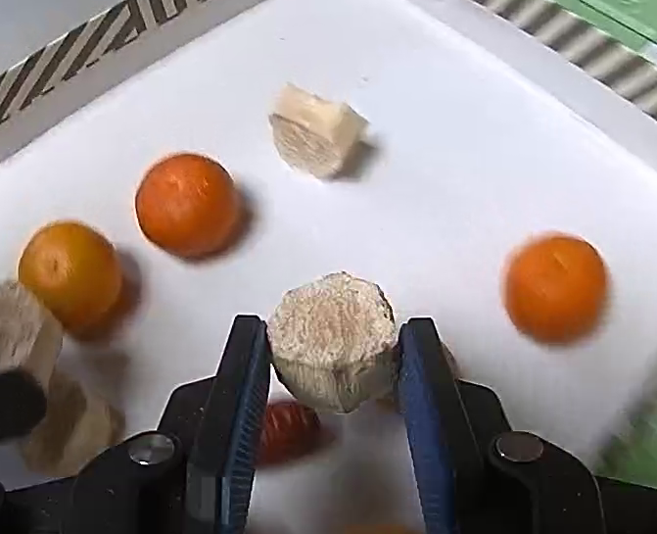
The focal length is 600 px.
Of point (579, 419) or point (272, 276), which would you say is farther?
point (272, 276)

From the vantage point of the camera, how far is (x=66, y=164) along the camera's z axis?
0.714 ft

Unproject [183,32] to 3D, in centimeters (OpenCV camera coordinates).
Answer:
(-6.3, -9.9, 23.9)

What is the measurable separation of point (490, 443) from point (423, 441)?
1.4 cm

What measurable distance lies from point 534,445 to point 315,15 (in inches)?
8.57

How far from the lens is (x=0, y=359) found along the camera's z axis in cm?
12.8

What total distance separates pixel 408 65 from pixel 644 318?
0.132m

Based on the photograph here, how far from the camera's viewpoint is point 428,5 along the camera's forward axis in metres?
0.236

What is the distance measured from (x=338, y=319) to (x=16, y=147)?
0.577 feet

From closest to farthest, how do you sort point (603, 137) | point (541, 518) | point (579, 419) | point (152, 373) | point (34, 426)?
1. point (541, 518)
2. point (34, 426)
3. point (579, 419)
4. point (152, 373)
5. point (603, 137)

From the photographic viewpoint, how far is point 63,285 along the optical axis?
0.163 metres

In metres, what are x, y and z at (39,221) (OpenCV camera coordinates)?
(-0.107, -0.014, 0.205)

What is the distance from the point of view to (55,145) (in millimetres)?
223

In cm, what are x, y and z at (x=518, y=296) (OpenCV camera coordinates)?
(5.1, 0.9, 15.8)

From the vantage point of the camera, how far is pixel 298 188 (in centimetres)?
20.3

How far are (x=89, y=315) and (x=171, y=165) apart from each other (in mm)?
52

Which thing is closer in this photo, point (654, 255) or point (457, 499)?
point (457, 499)

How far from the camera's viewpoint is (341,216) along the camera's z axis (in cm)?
19.6

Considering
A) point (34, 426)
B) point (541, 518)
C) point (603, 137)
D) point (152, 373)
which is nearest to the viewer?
point (541, 518)

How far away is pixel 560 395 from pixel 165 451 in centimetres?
11.5

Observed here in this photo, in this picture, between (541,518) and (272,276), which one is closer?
(541,518)

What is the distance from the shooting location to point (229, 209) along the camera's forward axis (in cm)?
18.2

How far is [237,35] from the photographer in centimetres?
24.5
